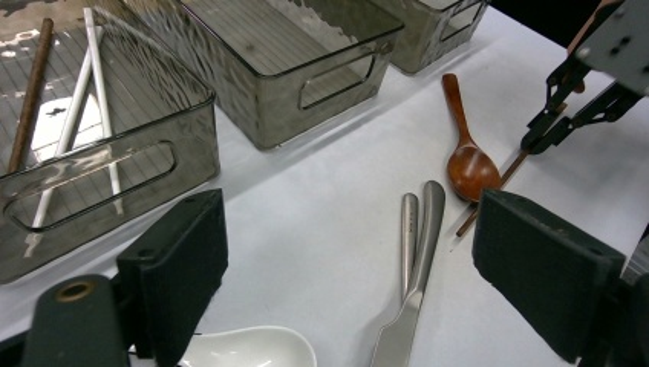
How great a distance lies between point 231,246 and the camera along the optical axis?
228 mm

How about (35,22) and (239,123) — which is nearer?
(239,123)

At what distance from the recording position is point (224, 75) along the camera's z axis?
0.853 ft

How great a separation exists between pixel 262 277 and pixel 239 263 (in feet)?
0.060

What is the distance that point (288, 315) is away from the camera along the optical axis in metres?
0.208

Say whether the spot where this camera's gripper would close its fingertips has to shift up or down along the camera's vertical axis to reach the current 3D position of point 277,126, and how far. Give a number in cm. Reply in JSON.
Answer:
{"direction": "up", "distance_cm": 5.4}

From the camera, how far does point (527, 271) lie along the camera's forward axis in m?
0.077

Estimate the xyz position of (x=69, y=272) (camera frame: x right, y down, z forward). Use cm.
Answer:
(-15.5, 5.4, 20.1)

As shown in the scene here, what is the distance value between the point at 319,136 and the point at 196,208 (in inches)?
8.81

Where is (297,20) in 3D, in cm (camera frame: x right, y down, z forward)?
(-3.1, -19.3, 39.0)

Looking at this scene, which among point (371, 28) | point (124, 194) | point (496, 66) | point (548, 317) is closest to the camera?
point (548, 317)

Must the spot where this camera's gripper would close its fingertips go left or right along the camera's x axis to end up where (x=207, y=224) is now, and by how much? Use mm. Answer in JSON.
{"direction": "left", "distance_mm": 39}

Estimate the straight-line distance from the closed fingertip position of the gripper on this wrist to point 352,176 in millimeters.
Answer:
168

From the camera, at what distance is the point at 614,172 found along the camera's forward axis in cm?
33.8

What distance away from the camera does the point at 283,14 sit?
0.405 m

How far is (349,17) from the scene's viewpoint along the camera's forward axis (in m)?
0.330

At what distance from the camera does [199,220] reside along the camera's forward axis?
0.261 feet

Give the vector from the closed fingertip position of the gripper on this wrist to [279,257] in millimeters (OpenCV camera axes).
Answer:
(-41, 43, 116)

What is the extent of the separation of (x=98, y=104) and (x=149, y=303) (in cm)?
28.0

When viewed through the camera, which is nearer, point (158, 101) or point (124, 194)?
point (124, 194)

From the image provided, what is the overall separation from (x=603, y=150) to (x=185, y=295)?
1.447ft

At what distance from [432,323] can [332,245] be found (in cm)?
8.4

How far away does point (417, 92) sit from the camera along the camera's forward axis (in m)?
0.362

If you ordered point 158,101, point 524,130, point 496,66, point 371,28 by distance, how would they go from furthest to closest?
point 496,66 → point 524,130 → point 371,28 → point 158,101

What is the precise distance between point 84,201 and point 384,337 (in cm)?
21.8

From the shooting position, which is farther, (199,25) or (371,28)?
(371,28)

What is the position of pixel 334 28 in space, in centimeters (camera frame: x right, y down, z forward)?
(1.1, -16.7, 35.3)
